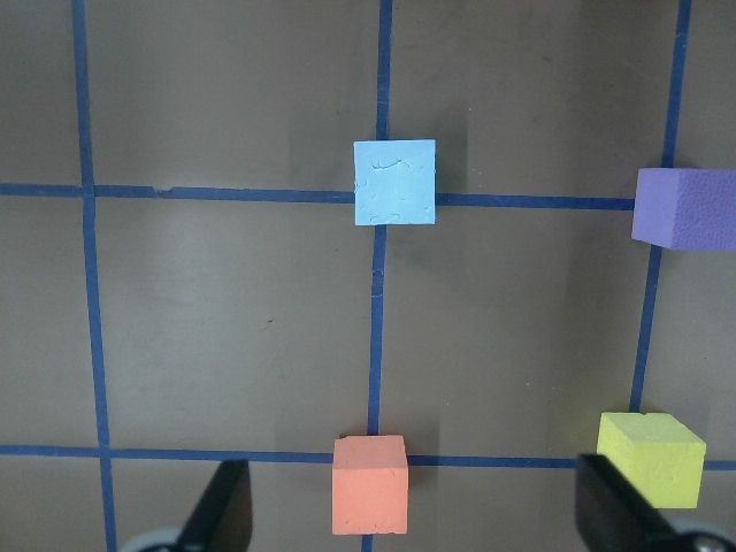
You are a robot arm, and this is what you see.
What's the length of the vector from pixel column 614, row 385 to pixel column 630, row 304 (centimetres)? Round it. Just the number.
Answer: 8
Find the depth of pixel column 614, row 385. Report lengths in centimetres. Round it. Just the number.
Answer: 48
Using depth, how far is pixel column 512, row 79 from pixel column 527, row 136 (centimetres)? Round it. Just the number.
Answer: 5
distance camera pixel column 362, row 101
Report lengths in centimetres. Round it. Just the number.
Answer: 44
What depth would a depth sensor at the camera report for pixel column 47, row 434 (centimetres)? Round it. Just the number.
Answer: 49
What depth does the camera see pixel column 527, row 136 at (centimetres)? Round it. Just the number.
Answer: 44
